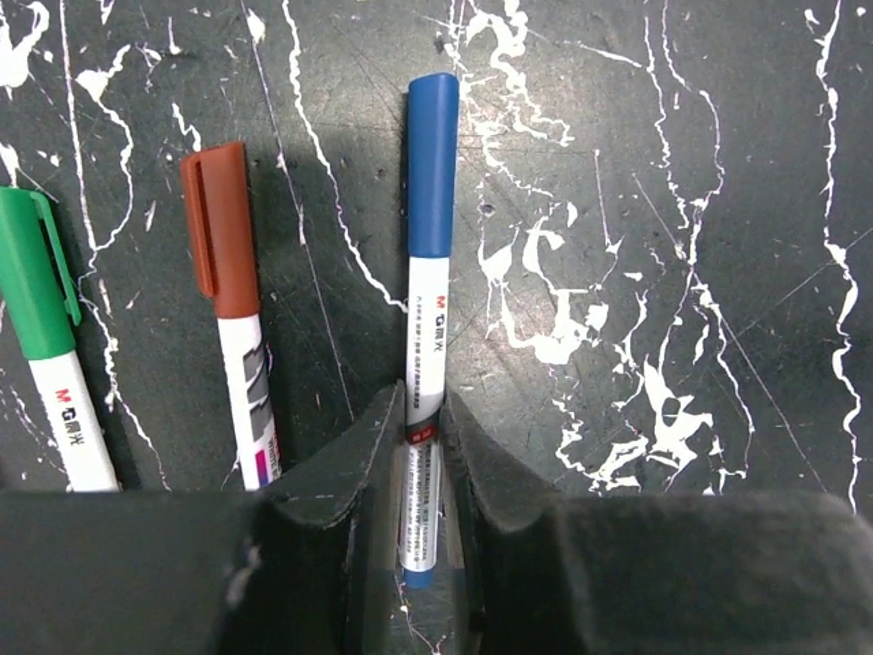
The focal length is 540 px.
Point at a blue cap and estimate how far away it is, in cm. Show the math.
Position in the image: (434, 94)
Opposite edges: (433, 74), (433, 257)
Span in pixels = 257 - 74 = 183 px
True span ≈ 4.1 cm
Depth = focal length × true span / span in pixels = 540 × 4.1 / 183 = 12.1 cm
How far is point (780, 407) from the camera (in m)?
0.171
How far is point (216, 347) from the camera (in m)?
0.142
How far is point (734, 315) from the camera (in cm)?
16.0
